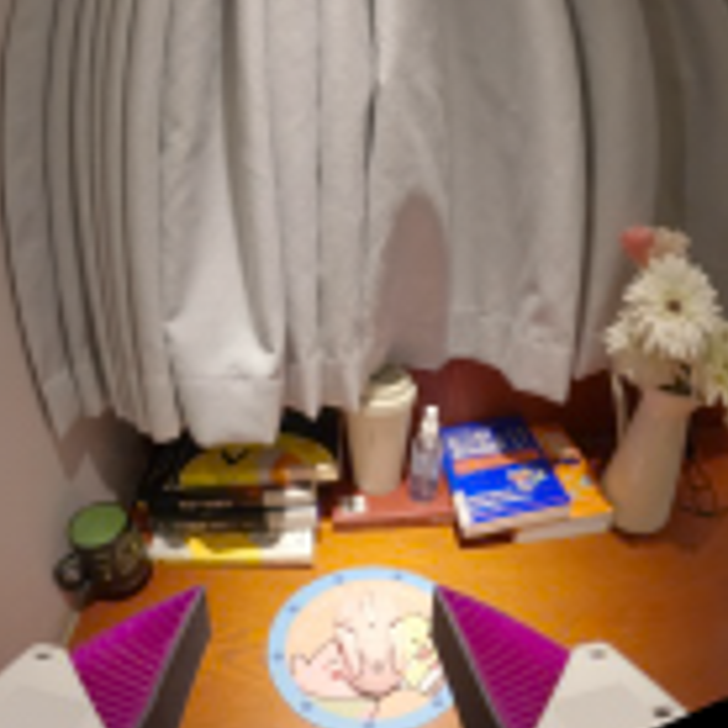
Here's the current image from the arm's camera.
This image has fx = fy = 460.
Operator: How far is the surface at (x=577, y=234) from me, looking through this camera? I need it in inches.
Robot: 17.3 inches
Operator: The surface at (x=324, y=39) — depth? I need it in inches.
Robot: 13.4 inches
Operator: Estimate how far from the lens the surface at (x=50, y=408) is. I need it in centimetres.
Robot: 42.2 centimetres
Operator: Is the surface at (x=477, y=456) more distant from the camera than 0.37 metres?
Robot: yes
